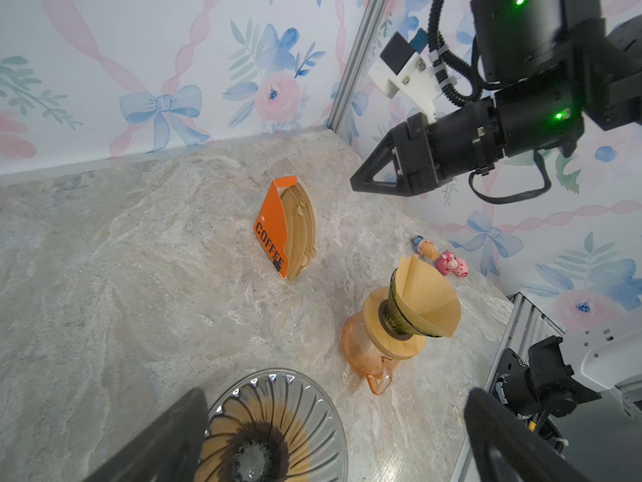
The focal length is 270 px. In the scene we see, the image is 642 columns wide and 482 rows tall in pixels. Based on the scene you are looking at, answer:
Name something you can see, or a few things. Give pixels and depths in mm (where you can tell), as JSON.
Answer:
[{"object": "empty ribbed grey glass dripper", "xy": [273, 426]}, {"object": "orange carafe", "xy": [365, 346], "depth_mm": 397}]

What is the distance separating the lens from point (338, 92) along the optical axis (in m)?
0.85

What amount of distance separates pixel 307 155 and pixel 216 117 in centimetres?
23.2

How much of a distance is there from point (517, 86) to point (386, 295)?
0.28m

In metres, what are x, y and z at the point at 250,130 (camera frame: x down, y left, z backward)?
(-0.267, 0.180, -0.721)

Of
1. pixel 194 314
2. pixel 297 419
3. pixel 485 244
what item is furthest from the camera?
pixel 485 244

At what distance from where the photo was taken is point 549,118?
0.687 feet

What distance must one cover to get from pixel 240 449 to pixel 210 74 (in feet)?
1.95

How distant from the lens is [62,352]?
1.070 ft

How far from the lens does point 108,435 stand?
0.29 metres

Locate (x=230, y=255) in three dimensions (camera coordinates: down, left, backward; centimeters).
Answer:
(2.4, 15.2, -47.3)

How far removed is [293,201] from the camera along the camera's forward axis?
47.3 cm

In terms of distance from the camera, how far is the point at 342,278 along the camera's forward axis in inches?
20.51

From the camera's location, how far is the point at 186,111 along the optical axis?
57.5 centimetres

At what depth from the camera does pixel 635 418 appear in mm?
547

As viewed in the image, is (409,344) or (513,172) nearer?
(409,344)

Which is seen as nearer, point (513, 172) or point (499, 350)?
point (499, 350)

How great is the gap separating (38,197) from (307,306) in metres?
0.43
